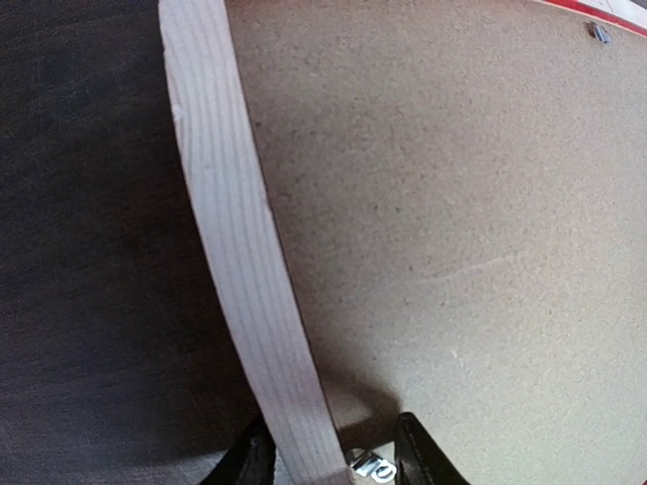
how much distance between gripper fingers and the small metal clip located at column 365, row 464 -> 1.2 inches.
